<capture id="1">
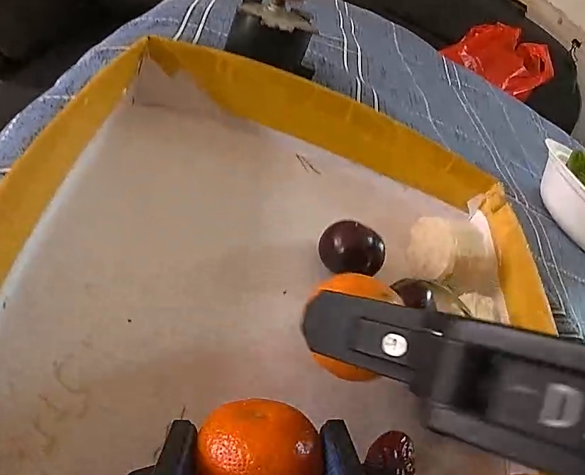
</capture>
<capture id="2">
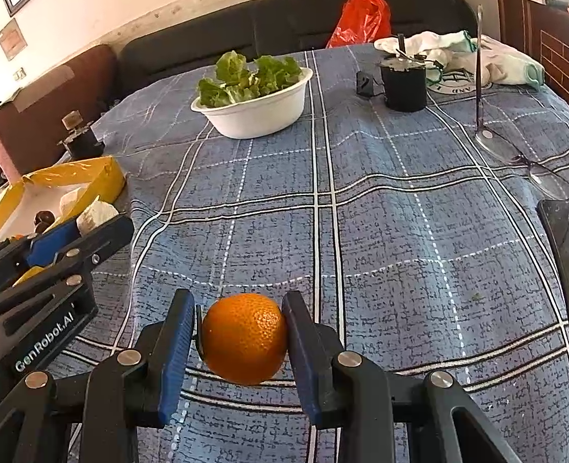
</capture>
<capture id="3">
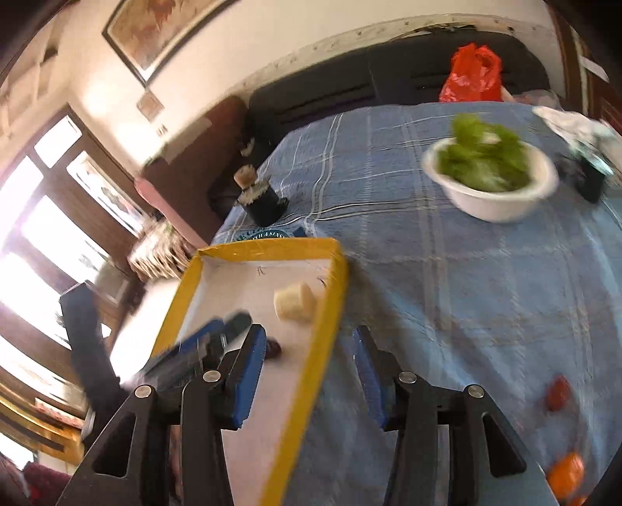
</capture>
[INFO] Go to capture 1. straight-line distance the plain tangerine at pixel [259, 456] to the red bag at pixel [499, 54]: 114.8 centimetres.
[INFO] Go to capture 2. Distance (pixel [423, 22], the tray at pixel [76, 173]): 143.6 centimetres.
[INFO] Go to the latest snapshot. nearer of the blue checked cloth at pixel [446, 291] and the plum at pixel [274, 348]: The blue checked cloth.
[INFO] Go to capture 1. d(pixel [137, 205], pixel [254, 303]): 6.6 centimetres.
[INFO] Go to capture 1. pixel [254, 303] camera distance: 16.9 centimetres.
